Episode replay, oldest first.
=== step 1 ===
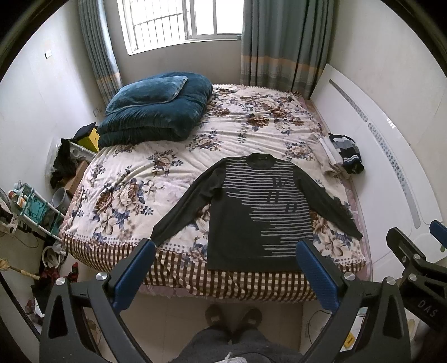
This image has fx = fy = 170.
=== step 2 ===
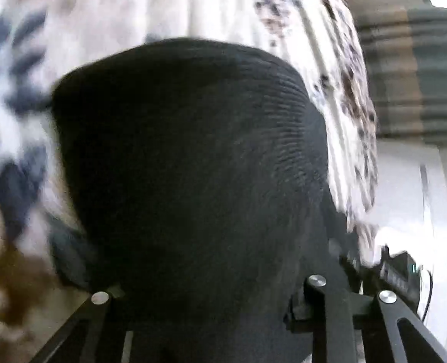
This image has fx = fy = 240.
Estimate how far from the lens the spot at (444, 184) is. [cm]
89.6 cm
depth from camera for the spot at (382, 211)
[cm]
98.2 cm
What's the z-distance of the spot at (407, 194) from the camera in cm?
97.3 cm
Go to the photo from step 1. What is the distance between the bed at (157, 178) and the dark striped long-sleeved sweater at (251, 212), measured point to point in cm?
54.2 cm
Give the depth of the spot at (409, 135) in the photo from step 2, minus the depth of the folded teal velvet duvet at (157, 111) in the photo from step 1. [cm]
24.2 cm
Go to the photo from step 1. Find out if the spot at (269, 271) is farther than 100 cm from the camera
no
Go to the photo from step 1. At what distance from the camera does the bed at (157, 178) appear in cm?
90.5 cm
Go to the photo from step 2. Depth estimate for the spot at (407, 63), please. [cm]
91.5 cm
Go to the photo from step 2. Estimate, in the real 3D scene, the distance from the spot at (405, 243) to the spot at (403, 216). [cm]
15.1 cm
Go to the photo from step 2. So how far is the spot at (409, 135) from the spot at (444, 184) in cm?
44.0 cm
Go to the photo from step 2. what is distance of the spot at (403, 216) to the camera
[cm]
91.0 cm
